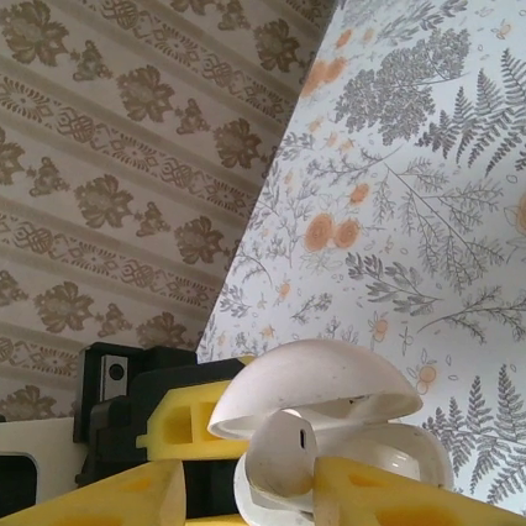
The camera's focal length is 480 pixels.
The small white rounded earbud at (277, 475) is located 0.006 meters from the end effector's fingertips.
